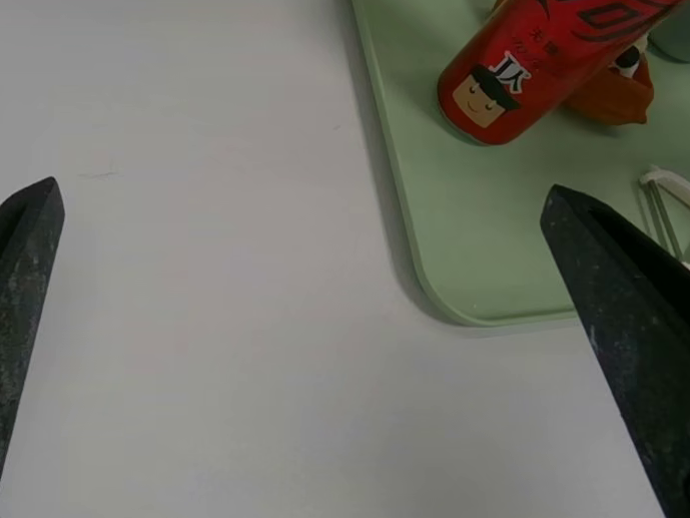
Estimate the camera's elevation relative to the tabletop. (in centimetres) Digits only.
28.5

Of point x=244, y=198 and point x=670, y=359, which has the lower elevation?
point x=244, y=198

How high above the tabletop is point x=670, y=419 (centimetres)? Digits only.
20.8

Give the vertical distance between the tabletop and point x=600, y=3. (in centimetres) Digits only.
11.2

